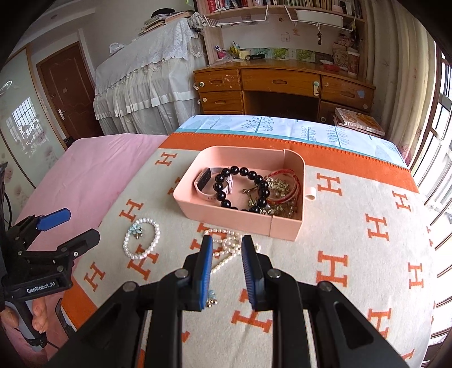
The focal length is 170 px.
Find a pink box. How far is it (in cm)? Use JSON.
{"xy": [264, 161], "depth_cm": 29.0}
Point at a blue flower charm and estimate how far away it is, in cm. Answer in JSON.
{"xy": [135, 229], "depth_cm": 26.0}
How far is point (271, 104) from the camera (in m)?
1.221
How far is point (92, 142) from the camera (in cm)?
97.4
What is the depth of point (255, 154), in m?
0.285
